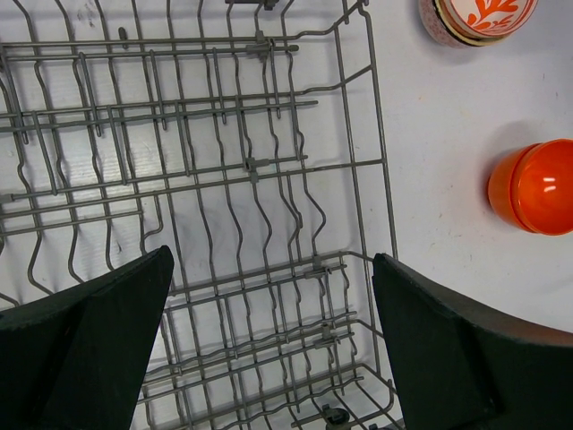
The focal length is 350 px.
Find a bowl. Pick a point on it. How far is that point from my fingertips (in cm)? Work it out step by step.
Where the fingertips would meet: pixel (271, 259), depth ≈ 14.9 cm
Bowl: pixel (480, 18), depth ≈ 38.7 cm
Ahead = object depth − fingertip depth = 38.7 − 14.9 = 23.8 cm
Right of the fingertips ≈ 22.4 cm
Down from the fingertips ≈ -24.0 cm
Total distance = √(ahead² + right² + down²) = √(23.8² + 22.4² + (-24.0)²) = 40.5 cm
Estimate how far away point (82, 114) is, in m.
0.319
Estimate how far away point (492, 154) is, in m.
0.468
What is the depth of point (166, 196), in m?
0.346
